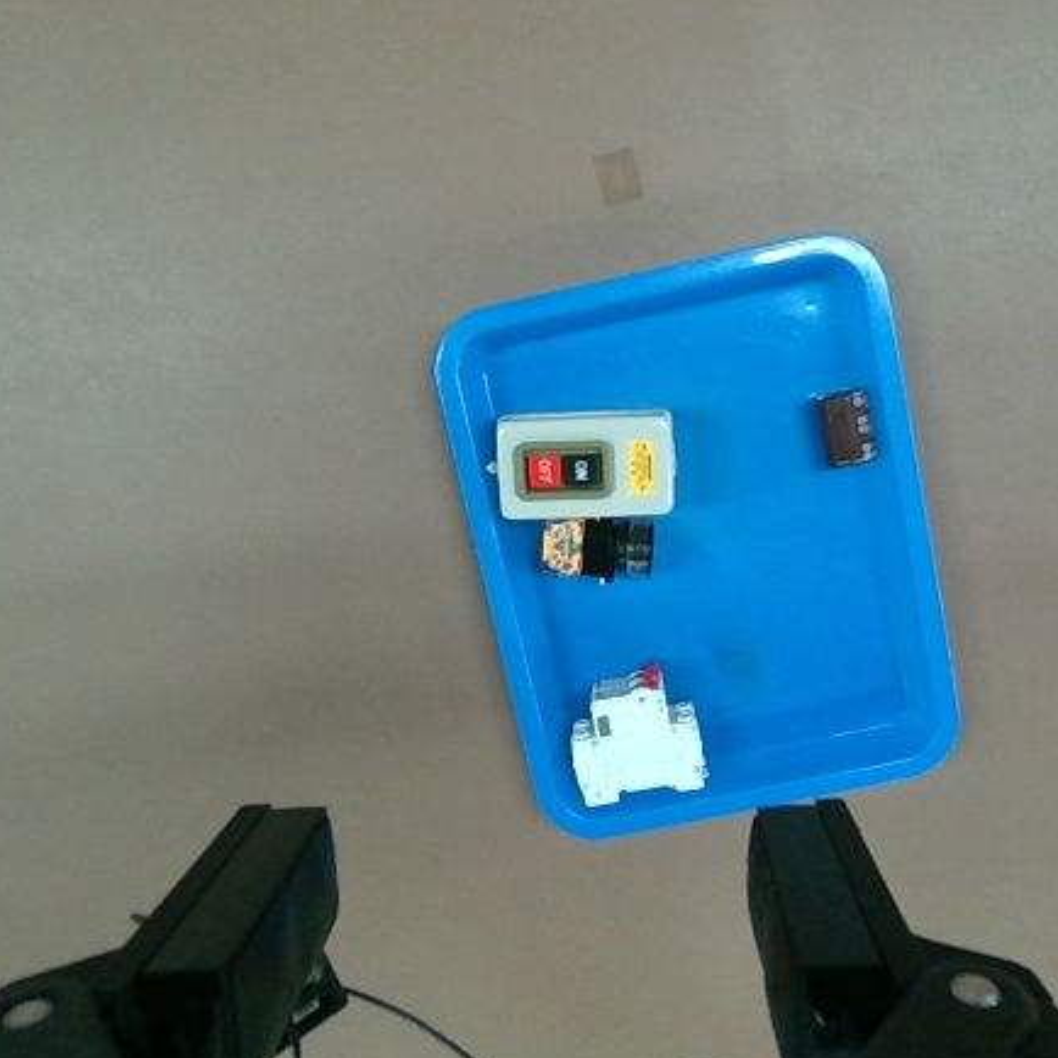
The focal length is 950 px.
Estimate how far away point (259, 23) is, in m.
0.542
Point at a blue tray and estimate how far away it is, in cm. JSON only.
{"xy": [786, 610], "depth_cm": 59.2}
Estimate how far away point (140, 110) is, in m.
0.551
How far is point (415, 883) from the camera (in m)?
0.627
